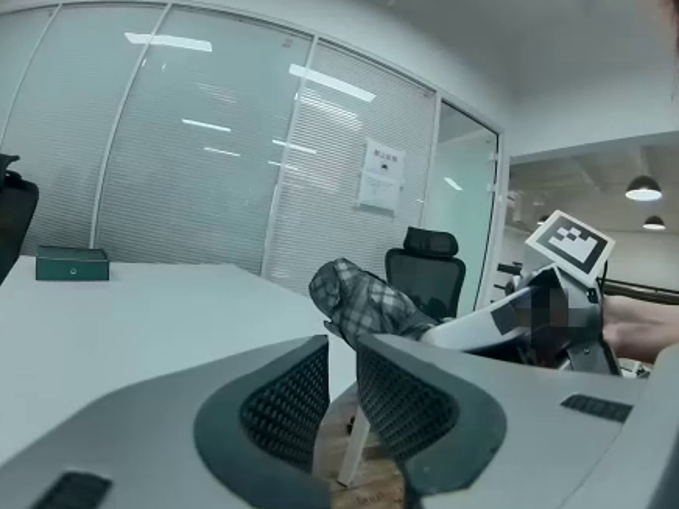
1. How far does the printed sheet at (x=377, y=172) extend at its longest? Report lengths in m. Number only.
0.5
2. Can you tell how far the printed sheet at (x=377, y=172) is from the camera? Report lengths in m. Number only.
1.6
